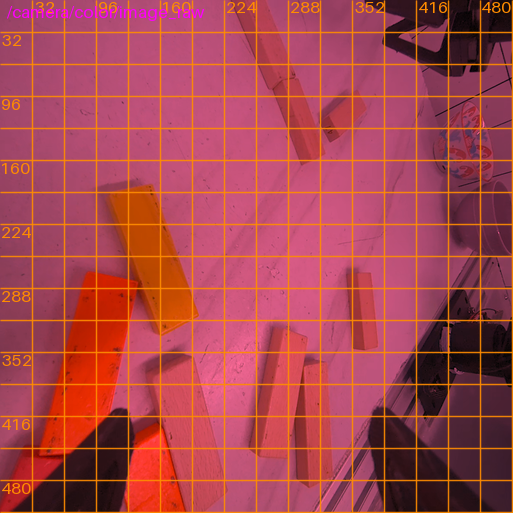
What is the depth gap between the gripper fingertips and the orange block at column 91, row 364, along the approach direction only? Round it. 2 in
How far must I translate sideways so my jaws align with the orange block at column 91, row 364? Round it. left by 3 in
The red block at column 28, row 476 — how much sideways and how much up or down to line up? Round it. left by 4 in, down by 2 in
